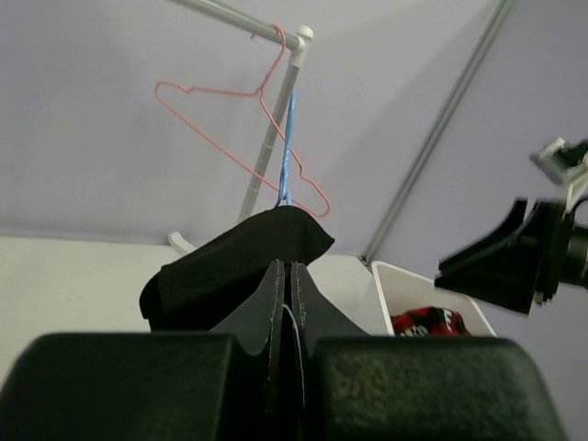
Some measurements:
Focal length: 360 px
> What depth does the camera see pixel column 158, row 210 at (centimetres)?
~85.6 centimetres.
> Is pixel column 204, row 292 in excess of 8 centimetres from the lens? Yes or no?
Yes.
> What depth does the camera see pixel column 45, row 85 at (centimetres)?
~62.9 centimetres.
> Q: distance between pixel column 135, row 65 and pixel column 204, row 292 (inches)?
~26.0 inches.
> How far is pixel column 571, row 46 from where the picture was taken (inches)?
~31.9 inches.
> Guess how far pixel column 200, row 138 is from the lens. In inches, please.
~31.6 inches.
